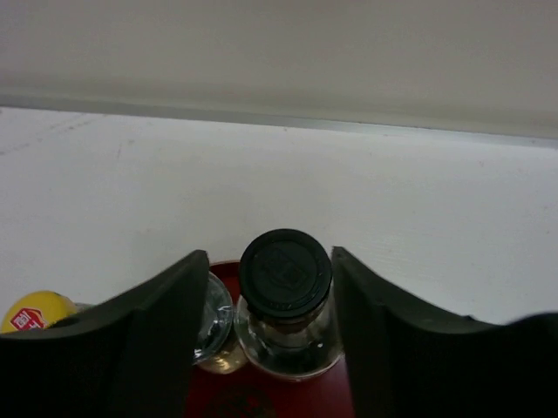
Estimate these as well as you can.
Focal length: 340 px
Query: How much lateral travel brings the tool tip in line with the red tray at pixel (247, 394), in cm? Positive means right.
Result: -2.6
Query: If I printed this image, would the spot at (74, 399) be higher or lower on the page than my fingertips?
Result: lower
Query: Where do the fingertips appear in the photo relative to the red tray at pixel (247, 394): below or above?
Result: above
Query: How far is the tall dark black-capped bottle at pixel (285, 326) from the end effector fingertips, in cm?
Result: 3.8
